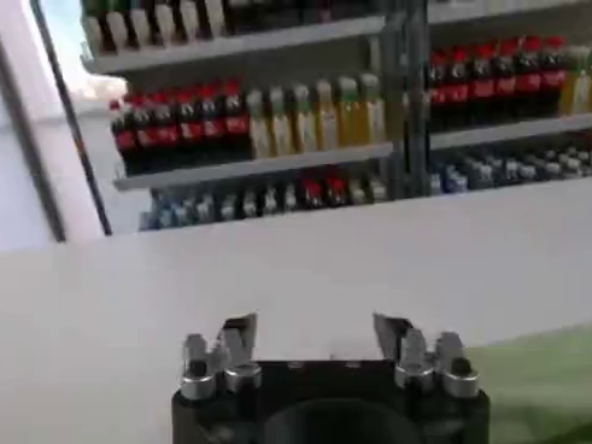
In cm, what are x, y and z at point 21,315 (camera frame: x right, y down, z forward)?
(-29.0, 9.8, 41.2)

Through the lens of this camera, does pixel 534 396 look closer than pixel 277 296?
Yes

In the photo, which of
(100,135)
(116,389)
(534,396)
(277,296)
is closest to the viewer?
(534,396)

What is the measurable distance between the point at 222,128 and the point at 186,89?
18.4cm

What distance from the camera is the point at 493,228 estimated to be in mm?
457

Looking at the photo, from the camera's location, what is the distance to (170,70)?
145.5cm

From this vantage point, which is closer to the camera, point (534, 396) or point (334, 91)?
point (534, 396)

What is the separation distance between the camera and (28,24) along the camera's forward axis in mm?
1698

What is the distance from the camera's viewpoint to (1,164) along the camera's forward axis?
6.203ft

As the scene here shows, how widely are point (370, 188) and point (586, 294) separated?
106.1 cm

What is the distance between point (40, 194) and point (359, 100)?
1597 millimetres

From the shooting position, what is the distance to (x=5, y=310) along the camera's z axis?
427 millimetres

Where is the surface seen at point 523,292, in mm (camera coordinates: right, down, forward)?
(194, 60, 337)

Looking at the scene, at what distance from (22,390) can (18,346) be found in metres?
0.072

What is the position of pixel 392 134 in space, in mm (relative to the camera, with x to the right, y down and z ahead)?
(296, -269, 1231)

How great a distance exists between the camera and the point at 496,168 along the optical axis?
133.1 cm

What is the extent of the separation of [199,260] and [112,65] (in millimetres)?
960

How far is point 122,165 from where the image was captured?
1280 mm

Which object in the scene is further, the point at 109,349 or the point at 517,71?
the point at 517,71

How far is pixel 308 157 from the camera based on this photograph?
124.4 cm

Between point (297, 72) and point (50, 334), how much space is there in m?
1.293

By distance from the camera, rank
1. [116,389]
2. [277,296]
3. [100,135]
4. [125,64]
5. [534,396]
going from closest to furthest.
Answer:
[534,396] → [116,389] → [277,296] → [125,64] → [100,135]

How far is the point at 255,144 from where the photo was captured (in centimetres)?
125.7
